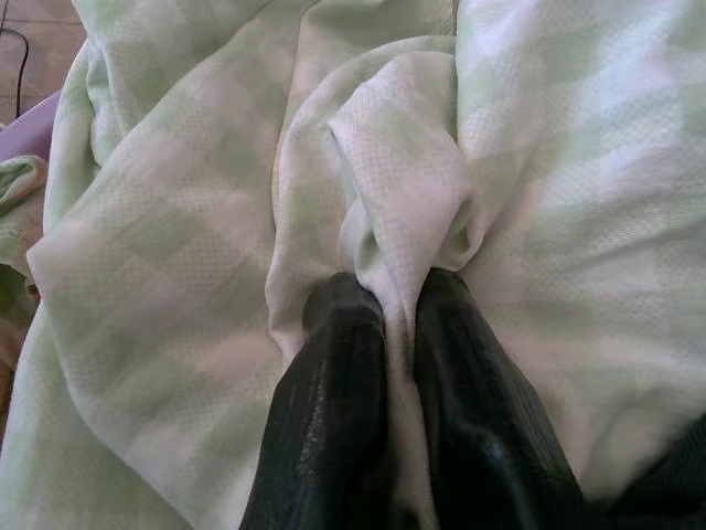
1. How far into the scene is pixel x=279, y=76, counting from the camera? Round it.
11 cm
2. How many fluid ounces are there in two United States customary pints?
32 US fluid ounces
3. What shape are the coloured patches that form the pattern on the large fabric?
The patches are roughly square.
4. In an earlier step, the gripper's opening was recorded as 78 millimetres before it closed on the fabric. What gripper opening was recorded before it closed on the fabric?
The recorded gripper opening was 78 millimetres.
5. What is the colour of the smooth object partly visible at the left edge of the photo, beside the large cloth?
The smooth object at the left edge is light purple.
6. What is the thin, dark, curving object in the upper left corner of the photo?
It appears to be a cable or cord.
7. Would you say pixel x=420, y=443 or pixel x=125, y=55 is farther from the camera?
pixel x=125, y=55
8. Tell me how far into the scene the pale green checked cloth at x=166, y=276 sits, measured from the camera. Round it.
8 cm
